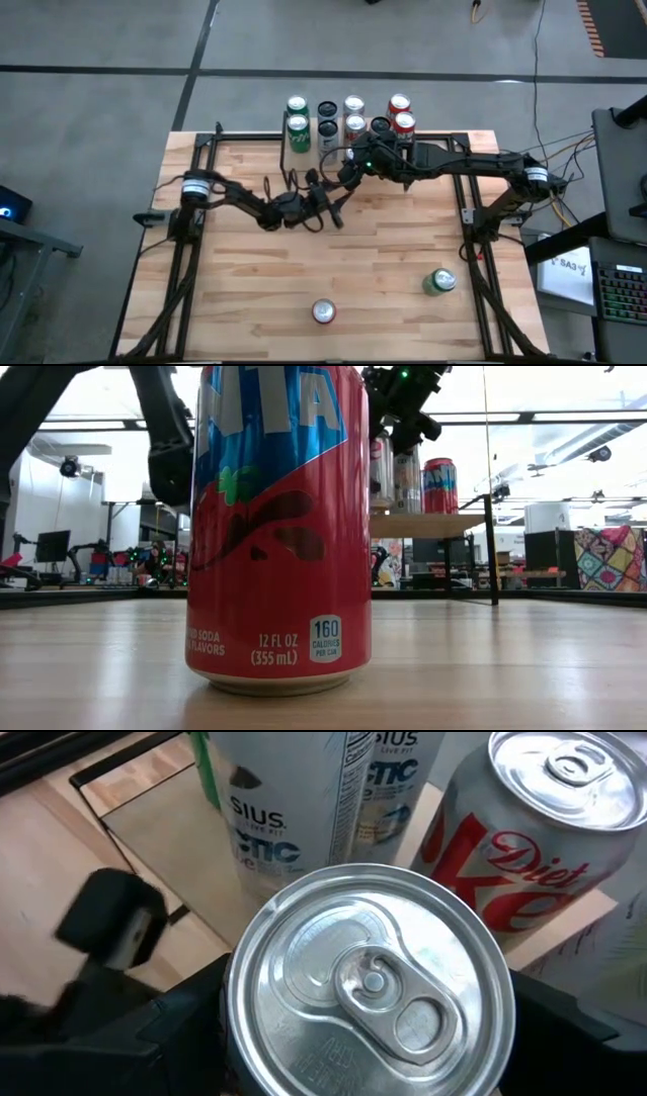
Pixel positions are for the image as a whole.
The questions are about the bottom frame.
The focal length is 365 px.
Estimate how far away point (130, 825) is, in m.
0.24
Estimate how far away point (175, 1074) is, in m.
0.06
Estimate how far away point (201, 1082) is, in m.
0.07
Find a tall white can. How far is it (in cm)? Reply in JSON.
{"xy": [297, 790], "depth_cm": 10.9}
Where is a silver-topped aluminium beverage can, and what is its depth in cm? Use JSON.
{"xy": [371, 988], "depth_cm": 7.0}
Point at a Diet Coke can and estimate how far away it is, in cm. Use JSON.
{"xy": [543, 814], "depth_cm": 10.5}
